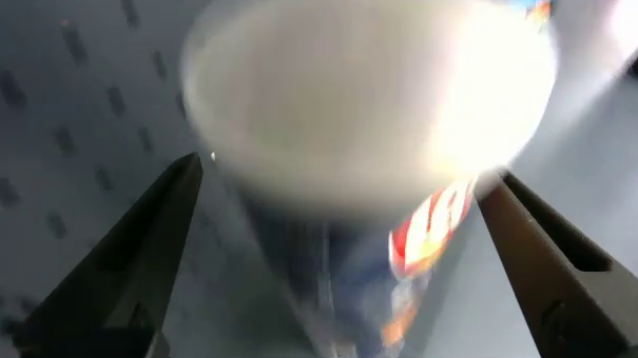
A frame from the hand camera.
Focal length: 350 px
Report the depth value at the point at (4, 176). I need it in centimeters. 13.7
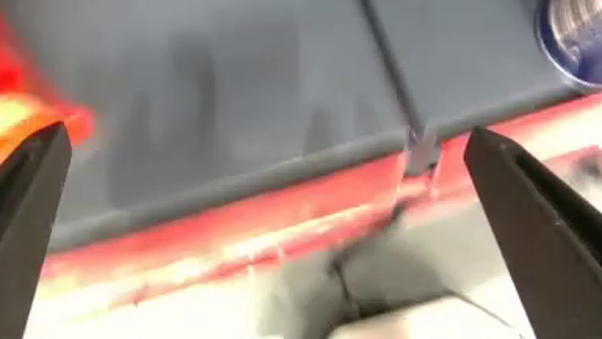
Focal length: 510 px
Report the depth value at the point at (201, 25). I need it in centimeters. 27.4
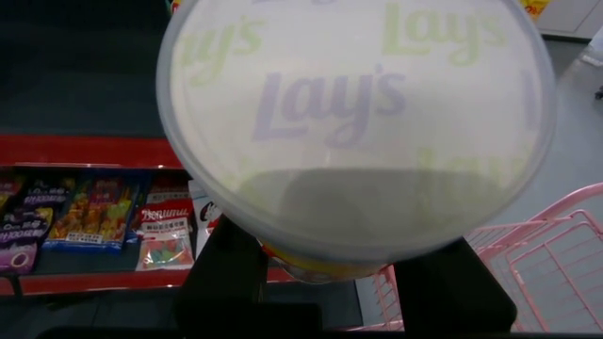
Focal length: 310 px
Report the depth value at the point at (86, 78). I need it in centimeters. 47.3
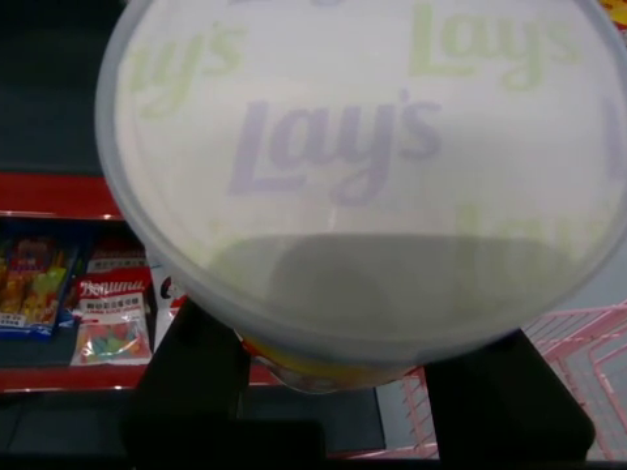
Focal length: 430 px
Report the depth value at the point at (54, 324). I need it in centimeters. 70.6
